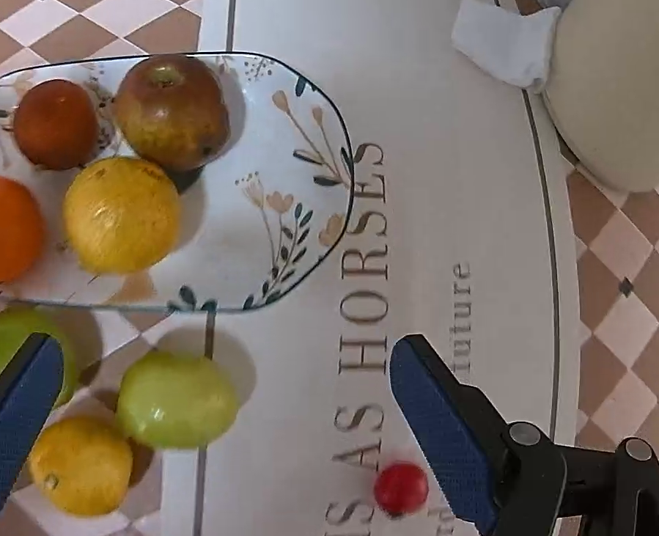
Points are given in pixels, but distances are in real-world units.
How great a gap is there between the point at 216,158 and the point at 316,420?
0.165 m

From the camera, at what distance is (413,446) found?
0.254 metres

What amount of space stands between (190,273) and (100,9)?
22.6 cm

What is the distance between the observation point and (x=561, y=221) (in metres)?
0.294

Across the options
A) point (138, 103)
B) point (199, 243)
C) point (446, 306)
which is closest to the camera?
point (138, 103)

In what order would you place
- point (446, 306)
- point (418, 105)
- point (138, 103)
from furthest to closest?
1. point (418, 105)
2. point (446, 306)
3. point (138, 103)

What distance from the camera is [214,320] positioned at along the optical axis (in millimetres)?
250

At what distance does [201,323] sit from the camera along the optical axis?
0.249 m

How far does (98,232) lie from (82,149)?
0.207 feet

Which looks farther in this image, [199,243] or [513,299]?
[513,299]

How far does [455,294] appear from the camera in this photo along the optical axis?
0.273m

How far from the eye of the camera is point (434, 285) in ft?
0.892

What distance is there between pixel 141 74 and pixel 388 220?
166mm

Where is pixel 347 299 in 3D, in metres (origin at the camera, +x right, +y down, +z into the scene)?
(0.010, 0.018, 0.263)

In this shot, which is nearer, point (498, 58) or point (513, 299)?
point (513, 299)

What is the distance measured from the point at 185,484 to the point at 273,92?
239mm

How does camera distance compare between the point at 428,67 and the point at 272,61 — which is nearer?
the point at 272,61

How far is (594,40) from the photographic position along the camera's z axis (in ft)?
0.771

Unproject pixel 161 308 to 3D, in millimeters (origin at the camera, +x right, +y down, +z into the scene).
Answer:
(-84, 22, 219)

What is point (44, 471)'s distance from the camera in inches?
6.85

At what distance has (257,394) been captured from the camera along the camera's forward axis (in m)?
0.247

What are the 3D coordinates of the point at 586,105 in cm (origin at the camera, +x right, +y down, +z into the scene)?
(18.6, -10.2, 26.5)

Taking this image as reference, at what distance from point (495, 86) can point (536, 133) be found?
46mm
